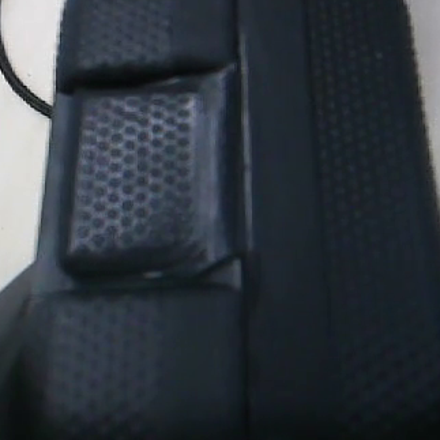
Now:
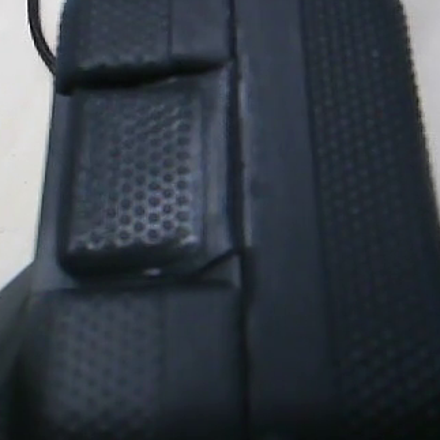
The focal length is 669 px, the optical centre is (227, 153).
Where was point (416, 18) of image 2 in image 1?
out of view
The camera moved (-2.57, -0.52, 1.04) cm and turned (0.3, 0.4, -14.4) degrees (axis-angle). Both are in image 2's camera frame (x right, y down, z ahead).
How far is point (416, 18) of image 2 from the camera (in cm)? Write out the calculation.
In image 1: out of view, so can't triangulate
Estimated depth ≈ 33.1 cm
